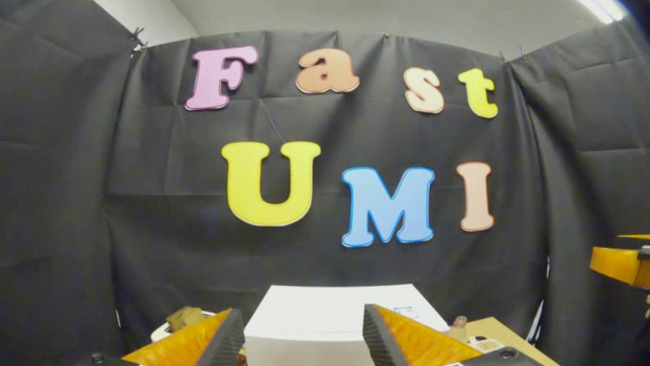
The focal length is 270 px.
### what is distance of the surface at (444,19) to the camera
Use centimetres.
159.0 centimetres

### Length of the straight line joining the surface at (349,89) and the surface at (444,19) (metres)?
1.520 metres

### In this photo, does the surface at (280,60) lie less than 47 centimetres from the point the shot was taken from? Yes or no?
no

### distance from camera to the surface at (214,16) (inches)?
67.0 inches

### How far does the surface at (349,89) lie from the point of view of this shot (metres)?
1.020 metres

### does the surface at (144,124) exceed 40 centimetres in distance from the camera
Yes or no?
yes

